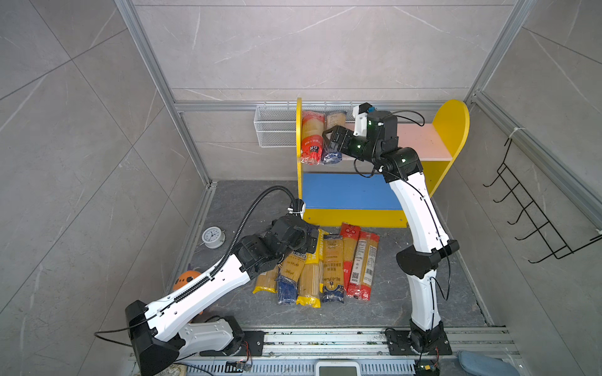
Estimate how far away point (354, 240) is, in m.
0.968
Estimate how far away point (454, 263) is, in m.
0.939
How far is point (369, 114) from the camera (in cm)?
54.3
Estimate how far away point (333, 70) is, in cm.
84.3
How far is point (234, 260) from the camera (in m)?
0.467
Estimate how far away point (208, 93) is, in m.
0.913
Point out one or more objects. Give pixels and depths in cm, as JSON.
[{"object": "blue-end Chinese spaghetti bag", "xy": [334, 252], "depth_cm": 91.9}, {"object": "red clear spaghetti bag", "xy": [313, 123], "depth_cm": 80.2}, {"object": "round white gauge clock", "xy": [212, 236], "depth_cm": 96.9}, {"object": "yellow shelf unit frame", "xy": [458, 120], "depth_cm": 67.4}, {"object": "white wire basket", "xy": [269, 120], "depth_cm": 99.9}, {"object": "blue Ankara spaghetti bag", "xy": [293, 263], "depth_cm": 84.7}]
